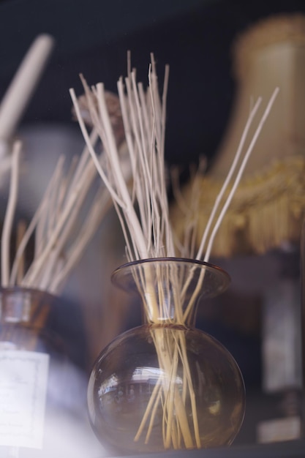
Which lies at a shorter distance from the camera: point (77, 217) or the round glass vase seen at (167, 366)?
round glass vase seen at (167, 366)
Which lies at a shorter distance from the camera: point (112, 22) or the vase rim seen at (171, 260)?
vase rim seen at (171, 260)
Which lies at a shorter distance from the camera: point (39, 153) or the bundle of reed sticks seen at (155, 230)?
bundle of reed sticks seen at (155, 230)
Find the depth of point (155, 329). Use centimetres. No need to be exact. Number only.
72
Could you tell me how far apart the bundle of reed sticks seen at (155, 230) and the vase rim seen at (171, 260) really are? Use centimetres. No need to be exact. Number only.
4
